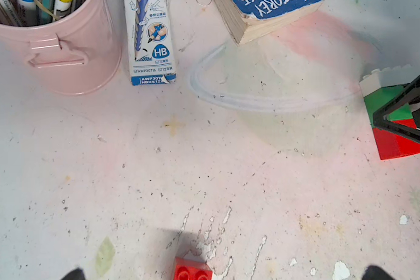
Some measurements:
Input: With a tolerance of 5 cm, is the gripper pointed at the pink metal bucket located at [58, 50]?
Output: no
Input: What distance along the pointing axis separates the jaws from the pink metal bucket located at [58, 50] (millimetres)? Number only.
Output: 142
